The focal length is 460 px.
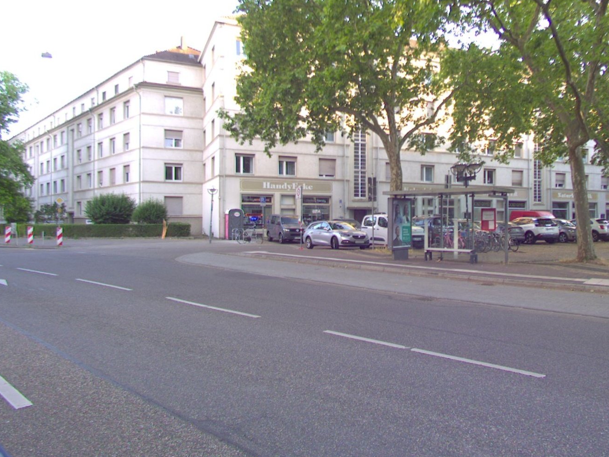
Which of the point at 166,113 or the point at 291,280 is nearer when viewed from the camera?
the point at 291,280

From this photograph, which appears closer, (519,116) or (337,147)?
(519,116)

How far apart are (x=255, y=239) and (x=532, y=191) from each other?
106ft

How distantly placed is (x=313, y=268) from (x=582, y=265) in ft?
28.8

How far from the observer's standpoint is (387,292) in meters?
11.0

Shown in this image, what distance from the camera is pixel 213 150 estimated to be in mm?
38608

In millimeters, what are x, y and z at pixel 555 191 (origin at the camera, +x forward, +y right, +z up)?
(48660, 27889, 3975)

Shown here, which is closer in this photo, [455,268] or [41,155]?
[455,268]

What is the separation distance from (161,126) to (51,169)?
102ft

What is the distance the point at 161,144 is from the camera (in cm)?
4358

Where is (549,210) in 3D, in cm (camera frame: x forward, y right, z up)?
(4828, 2686, 190)

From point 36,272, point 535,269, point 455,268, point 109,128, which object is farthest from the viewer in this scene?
point 109,128

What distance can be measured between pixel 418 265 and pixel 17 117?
171 feet

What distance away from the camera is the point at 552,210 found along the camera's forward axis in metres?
48.5

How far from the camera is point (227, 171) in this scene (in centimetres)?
3654

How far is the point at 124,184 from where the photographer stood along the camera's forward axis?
46.6m

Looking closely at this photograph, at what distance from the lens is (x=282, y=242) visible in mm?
31625

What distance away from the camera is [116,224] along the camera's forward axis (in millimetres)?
39299

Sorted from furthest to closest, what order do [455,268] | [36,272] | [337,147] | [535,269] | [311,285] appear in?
[337,147]
[36,272]
[455,268]
[535,269]
[311,285]

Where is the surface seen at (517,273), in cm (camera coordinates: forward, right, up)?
(1260, 605, -125)

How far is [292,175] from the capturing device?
3883cm

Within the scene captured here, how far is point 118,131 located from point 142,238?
16.0m

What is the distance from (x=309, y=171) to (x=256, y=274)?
25.1 meters
